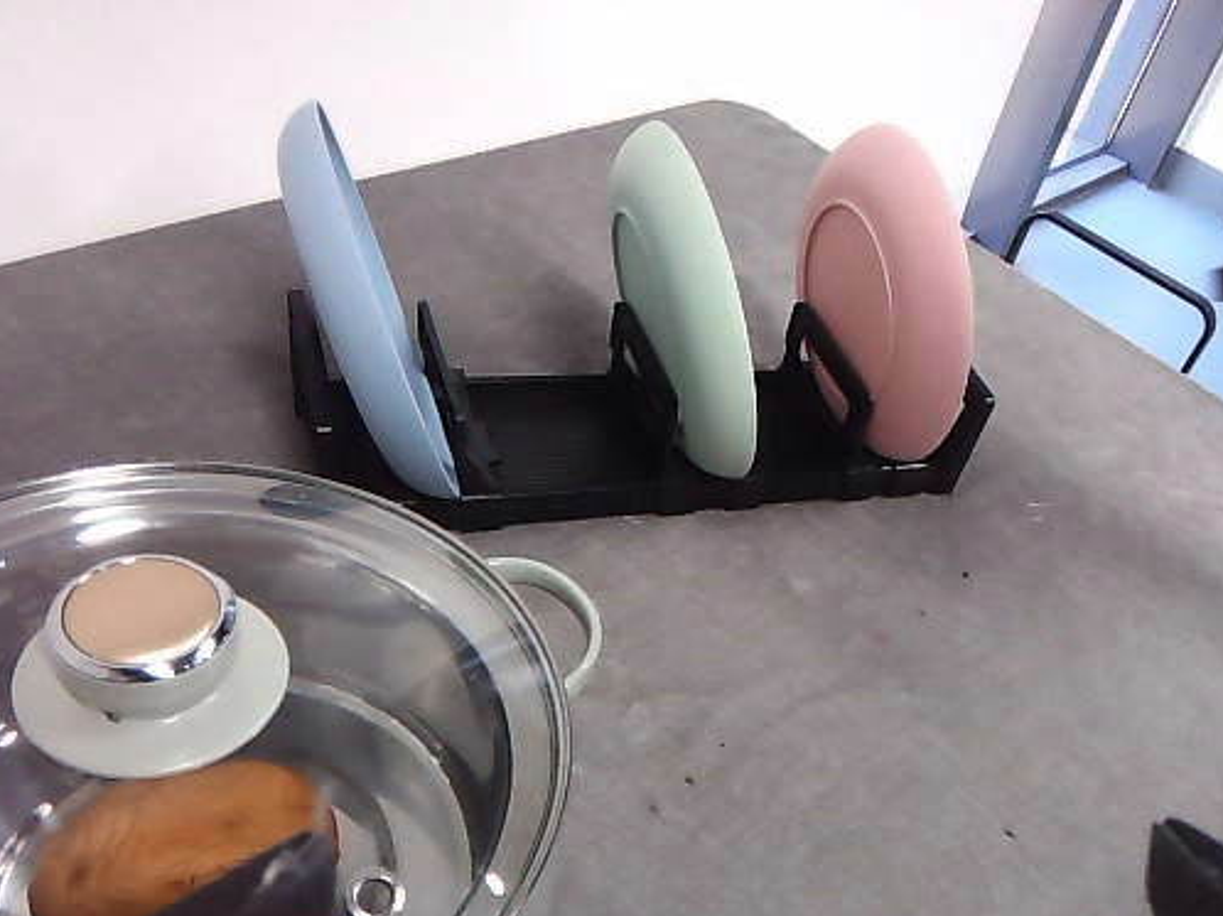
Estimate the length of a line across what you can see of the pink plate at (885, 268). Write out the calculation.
Actual size ≈ 18.8 cm
Edge pixels: (844, 142), (934, 448)
Apparent size = √((934 - 844)² + (448 - 142)²) = 319 px
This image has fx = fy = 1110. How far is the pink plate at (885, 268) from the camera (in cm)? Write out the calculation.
Distance = focal length · actual size / apparent size = 1110 · 18.8 / 319 = 65.4 cm
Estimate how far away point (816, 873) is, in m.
0.526
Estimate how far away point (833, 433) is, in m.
0.743
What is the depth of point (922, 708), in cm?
61.8
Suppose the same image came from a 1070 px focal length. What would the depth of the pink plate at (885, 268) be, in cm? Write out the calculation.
Distance = focal length · actual size / apparent size = 1070 · 18.8 / 319 = 63.1 cm
